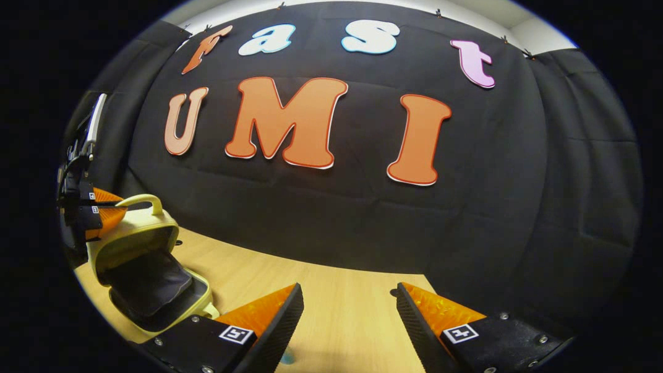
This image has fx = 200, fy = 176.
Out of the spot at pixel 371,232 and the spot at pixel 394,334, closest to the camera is the spot at pixel 394,334.
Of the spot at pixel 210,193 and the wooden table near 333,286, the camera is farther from the spot at pixel 210,193.
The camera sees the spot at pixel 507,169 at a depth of 47.6 centimeters.
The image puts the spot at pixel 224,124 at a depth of 56.4 centimeters.
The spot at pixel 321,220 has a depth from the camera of 59.7 centimeters.
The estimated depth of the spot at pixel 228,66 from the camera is 54.6 centimeters.
